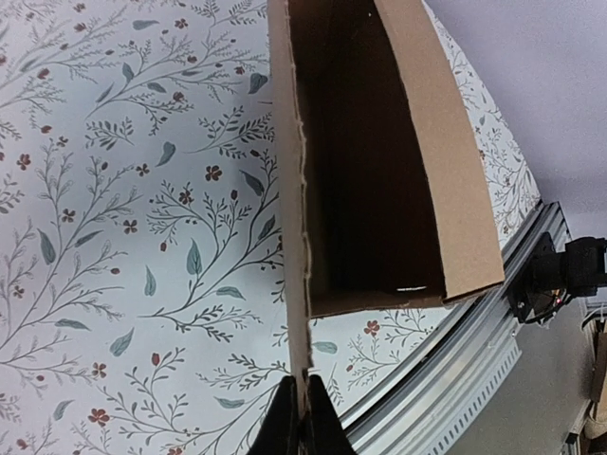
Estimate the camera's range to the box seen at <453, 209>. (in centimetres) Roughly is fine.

Approximately 15 centimetres.

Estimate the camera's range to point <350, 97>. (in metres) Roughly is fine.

I'd estimate 0.27 metres.

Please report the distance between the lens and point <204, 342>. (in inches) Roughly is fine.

About 10 inches.

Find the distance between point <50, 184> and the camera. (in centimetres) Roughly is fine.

Somewhere near 24 centimetres.

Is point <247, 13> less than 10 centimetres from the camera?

no

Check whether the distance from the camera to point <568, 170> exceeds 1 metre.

no

